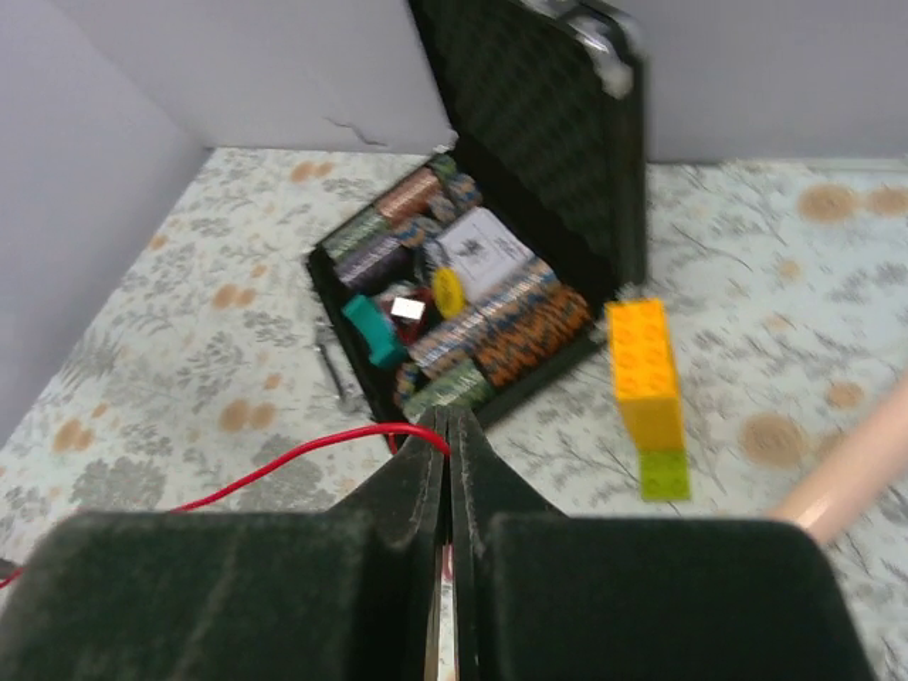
If they were matching objects, which would take up fewer pixels in this wrist-camera shot, the spool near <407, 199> or the green brick near <663, 468>? Answer in JSON. Answer: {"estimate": "the spool"}
Would pushing the green brick near <663, 468> to the left, as seen from the camera, move it toward the spool? Answer in JSON. Answer: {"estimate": "yes"}
After the wrist spins the camera half a turn around its viewing axis, where would the green brick near <663, 468> be relative to the spool: left or right? Answer in JSON. Answer: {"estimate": "left"}
